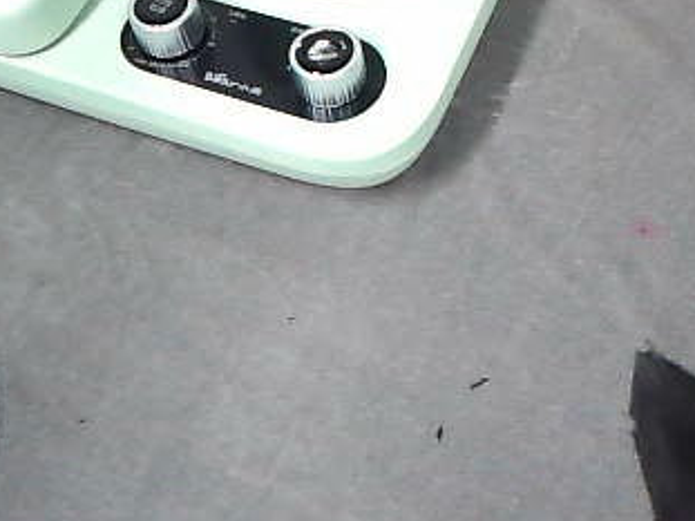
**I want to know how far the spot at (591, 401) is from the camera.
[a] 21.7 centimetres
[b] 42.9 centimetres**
b

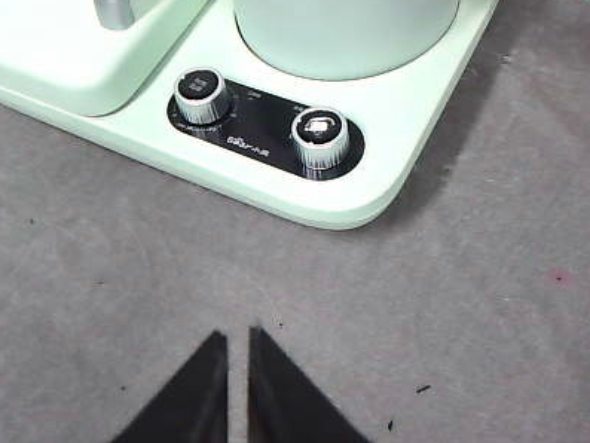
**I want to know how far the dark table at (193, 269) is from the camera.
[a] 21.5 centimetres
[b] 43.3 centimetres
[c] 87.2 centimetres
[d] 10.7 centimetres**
b

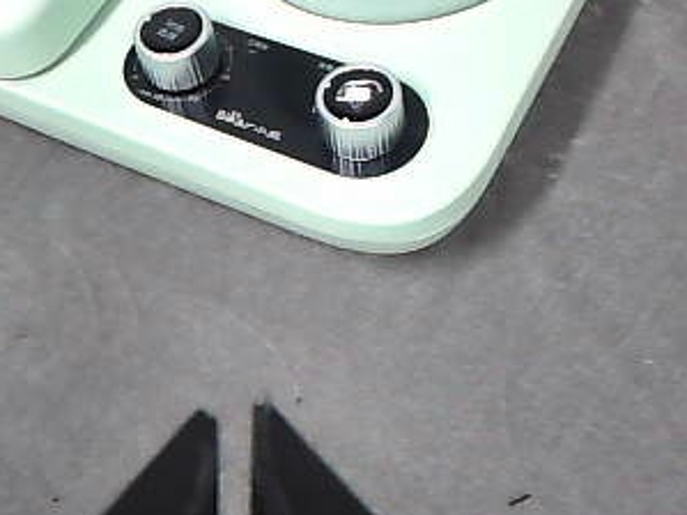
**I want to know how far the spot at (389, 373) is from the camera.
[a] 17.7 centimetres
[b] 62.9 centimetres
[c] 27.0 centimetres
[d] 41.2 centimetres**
d

